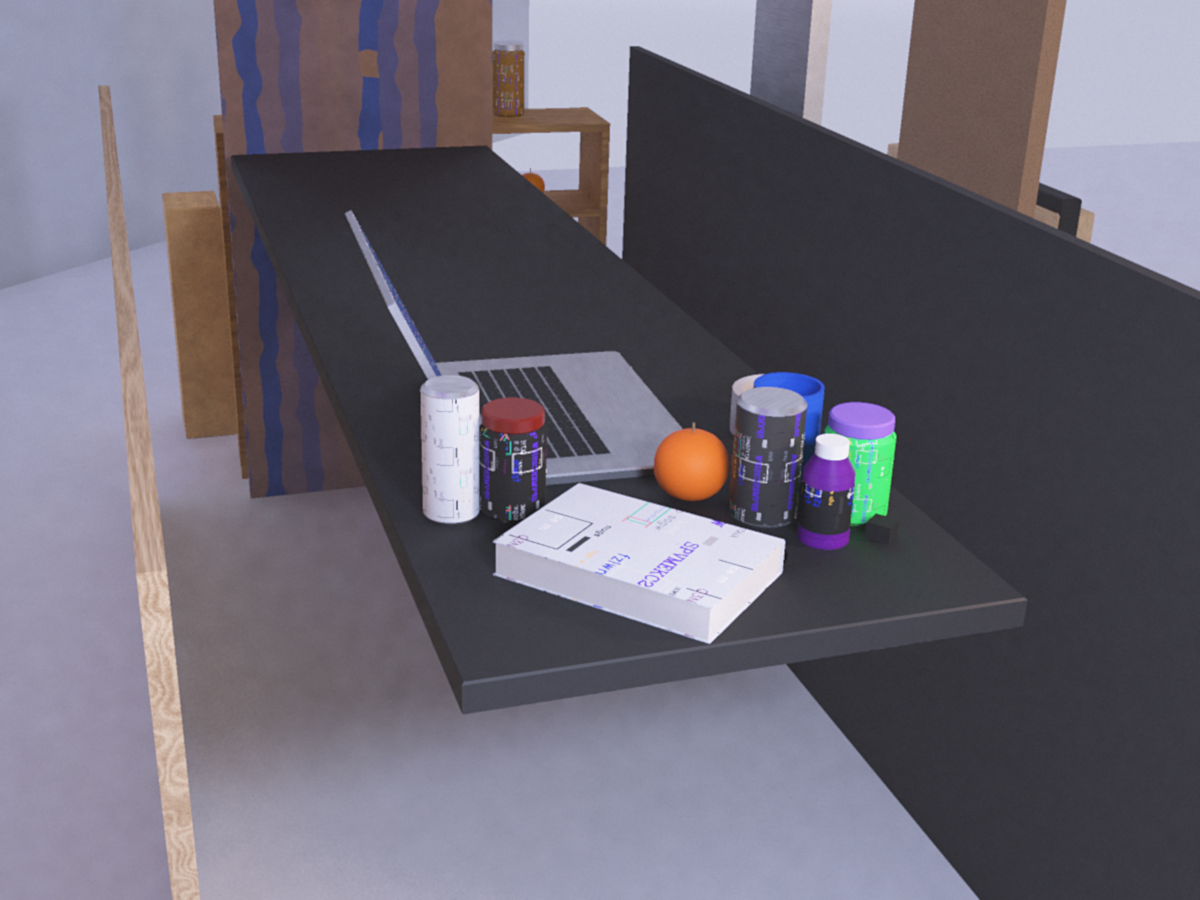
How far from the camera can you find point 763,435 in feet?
4.402

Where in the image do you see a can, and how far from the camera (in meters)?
(450, 449), 1.334 meters

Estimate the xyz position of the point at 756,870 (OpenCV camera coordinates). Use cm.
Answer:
(21.9, 58.9, 203.6)

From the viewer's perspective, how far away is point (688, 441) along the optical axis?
1.403 m

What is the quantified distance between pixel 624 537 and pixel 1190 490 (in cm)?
63.3

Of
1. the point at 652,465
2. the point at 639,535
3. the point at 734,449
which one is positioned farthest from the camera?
the point at 652,465

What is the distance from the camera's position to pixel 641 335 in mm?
1889

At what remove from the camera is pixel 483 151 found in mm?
2888

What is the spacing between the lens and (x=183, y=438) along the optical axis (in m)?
3.362

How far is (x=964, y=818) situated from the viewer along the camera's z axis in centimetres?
201.0

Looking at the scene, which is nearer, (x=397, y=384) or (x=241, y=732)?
(x=397, y=384)

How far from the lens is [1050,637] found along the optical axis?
1772 mm

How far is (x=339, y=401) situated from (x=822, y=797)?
1.014 m

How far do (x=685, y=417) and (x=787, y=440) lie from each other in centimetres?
30.1

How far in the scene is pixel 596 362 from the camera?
1.756 m

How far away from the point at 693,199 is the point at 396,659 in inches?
39.73

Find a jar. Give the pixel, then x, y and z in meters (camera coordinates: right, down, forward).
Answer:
(867, 454), at (0.250, 0.004, 1.357)

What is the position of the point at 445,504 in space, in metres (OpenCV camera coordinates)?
(-0.144, 0.051, 1.357)
